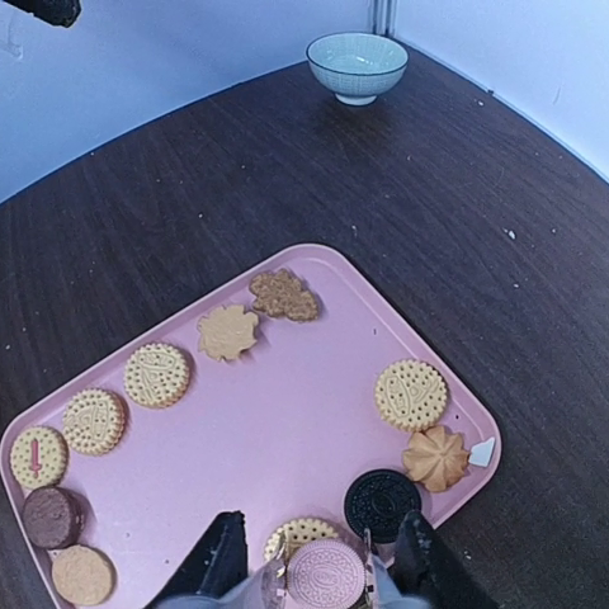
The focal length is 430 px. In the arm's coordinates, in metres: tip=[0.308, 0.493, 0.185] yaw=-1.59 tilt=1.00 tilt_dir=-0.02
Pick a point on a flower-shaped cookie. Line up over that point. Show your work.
Flower-shaped cookie: at (435, 457)
Where the gripper would land: (321, 546)
Error right in the image ~ 0.071 m
Error up in the image ~ 0.050 m
Image right, in the arm's axes = (cos(yaw), sin(yaw)) = (cos(-1.59), sin(-1.59)) = (-0.019, -1.000)
Image up, in the arm's axes = (-sin(yaw), cos(yaw)) = (1.000, -0.019)
Move = error right * image right + error up * image up = 0.071 * (-0.019, -1.000) + 0.050 * (1.000, -0.019) = (0.049, -0.072) m
New position = tip + move = (0.308, 0.493) + (0.049, -0.072) = (0.357, 0.421) m
Length of the move = sqrt(0.049**2 + (-0.072)**2) = 0.087 m
Lined up before the move (within 0.02 m)? 0.087 >= 0.02, so no
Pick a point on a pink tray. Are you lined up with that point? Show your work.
Pink tray: at (272, 432)
Where the gripper would land: (321, 546)
Error right in the image ~ -0.030 m
Error up in the image ~ 0.073 m
Image right, in the arm's axes = (cos(yaw), sin(yaw)) = (cos(-1.59), sin(-1.59)) = (-0.019, -1.000)
Image up, in the arm's axes = (-sin(yaw), cos(yaw)) = (1.000, -0.019)
Move = error right * image right + error up * image up = -0.030 * (-0.019, -1.000) + 0.073 * (1.000, -0.019) = (0.074, 0.029) m
New position = tip + move = (0.308, 0.493) + (0.074, 0.029) = (0.382, 0.522) m
Length of the move = sqrt(0.074**2 + 0.029**2) = 0.079 m
Lined up (within 0.02 m)? 0.079 >= 0.02, so no
